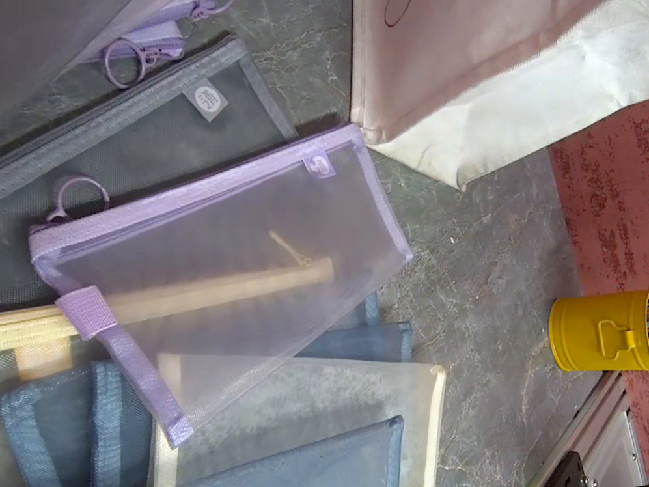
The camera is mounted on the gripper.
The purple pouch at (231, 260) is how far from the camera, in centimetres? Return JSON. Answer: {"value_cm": 28}
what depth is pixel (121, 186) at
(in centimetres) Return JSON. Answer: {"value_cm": 27}
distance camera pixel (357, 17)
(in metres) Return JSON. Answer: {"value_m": 0.40}
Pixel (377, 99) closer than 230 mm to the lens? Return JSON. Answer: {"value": false}
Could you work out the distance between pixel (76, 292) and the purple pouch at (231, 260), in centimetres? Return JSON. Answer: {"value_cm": 8}
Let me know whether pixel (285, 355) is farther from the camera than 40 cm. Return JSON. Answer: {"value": false}
